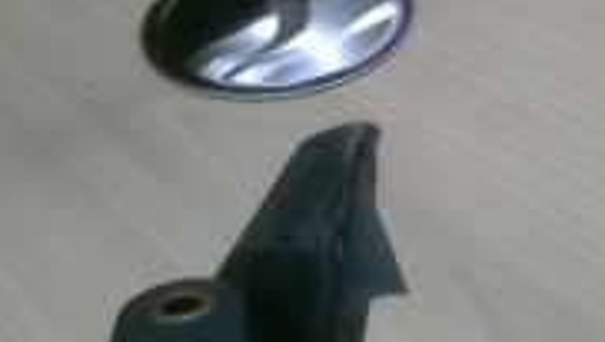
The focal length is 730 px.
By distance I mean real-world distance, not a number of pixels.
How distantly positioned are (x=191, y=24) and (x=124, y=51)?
0.036 m

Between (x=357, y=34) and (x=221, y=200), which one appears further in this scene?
(x=357, y=34)

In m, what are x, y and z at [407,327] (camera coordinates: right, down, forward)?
(0.038, 0.056, 0.261)

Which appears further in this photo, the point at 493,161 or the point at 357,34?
the point at 357,34

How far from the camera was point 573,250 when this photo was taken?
27.1cm

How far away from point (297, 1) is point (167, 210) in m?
0.146

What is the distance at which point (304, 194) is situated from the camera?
0.271 ft

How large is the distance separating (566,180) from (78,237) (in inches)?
7.93

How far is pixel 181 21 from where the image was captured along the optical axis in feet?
1.340

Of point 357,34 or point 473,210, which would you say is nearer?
point 473,210

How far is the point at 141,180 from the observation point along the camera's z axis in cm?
33.4

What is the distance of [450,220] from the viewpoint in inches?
11.46

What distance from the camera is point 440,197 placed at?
300 mm

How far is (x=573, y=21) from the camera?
0.372 metres

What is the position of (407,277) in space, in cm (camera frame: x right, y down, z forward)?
(4.0, 4.1, 27.6)

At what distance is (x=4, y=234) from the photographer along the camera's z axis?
1.064ft

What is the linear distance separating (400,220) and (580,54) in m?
0.142

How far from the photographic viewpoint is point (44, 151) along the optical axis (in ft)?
1.171

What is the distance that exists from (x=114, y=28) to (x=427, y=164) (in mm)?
202

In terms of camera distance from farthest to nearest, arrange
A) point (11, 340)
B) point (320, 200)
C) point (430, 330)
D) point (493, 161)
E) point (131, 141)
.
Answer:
1. point (131, 141)
2. point (493, 161)
3. point (11, 340)
4. point (430, 330)
5. point (320, 200)

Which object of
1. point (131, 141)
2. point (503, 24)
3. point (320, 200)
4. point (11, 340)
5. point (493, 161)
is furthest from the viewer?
point (503, 24)

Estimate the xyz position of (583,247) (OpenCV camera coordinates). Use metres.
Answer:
(0.110, 0.031, 0.271)

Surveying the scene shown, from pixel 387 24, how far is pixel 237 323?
13.09 inches
